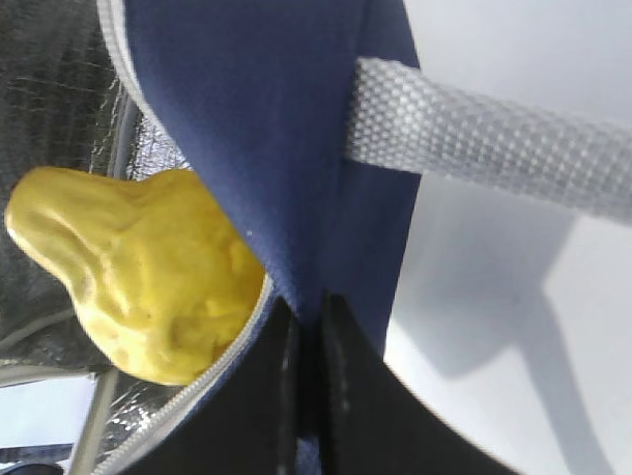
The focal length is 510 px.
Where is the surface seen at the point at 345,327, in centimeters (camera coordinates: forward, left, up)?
(9.9, -0.6, -1.7)

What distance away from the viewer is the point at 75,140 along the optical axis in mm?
300

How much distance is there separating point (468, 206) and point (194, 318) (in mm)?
114

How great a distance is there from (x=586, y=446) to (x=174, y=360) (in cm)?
12.5

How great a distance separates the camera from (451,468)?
0.059 m

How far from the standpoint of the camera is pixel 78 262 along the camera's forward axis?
0.512 feet

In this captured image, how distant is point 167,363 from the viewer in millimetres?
157

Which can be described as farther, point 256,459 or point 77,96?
point 77,96

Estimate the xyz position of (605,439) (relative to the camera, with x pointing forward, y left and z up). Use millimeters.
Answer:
(148, -82, -57)

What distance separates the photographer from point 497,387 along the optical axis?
0.185 metres

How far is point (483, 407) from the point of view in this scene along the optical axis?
190mm

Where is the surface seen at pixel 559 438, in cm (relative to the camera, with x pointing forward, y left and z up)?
(16.1, -7.5, -6.2)

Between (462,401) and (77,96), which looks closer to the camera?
(462,401)

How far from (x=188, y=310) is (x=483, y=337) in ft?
0.354

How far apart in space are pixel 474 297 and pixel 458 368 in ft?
0.096

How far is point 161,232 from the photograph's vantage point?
0.159m

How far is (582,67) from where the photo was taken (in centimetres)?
15.7

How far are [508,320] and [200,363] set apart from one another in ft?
0.349

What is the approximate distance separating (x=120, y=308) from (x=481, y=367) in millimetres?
129

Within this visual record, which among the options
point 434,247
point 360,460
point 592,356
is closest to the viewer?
point 360,460

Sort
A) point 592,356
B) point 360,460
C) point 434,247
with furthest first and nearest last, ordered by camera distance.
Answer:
1. point 434,247
2. point 592,356
3. point 360,460

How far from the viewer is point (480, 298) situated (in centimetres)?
19.4

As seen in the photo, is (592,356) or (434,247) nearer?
(592,356)
